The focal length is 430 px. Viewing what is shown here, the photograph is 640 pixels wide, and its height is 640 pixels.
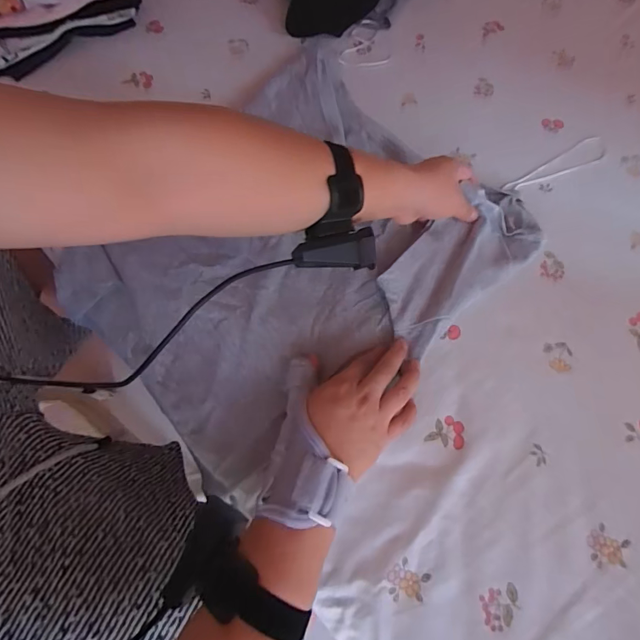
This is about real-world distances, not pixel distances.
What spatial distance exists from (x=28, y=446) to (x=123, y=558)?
0.15 meters

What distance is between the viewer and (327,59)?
0.55 m

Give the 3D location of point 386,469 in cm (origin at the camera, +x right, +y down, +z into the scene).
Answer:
(6.4, 13.8, 41.1)

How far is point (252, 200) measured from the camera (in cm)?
33.1

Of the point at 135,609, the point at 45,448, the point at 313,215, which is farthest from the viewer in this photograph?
the point at 45,448

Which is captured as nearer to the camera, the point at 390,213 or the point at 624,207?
the point at 390,213

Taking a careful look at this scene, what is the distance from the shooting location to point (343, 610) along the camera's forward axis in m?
0.39

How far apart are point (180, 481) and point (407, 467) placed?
27.8 cm

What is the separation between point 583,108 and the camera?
529 mm

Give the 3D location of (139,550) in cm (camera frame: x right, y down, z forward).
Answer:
(-16.7, 21.4, 43.7)

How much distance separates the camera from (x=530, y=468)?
0.40 meters

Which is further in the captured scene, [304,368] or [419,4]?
[419,4]

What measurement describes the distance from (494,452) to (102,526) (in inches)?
15.00

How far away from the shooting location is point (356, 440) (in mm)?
372

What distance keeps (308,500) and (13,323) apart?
1.424ft

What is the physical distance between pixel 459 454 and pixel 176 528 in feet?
0.96

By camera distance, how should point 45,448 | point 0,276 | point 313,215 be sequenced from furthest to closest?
point 0,276 > point 45,448 > point 313,215

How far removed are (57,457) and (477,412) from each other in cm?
43.2

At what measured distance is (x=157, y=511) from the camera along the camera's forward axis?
0.47m

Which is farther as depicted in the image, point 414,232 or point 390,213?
point 414,232

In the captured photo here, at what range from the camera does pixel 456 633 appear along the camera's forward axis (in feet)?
1.20

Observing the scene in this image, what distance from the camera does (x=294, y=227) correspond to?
370 millimetres

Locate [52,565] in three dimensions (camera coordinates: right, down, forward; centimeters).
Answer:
(-23.0, 21.1, 41.2)
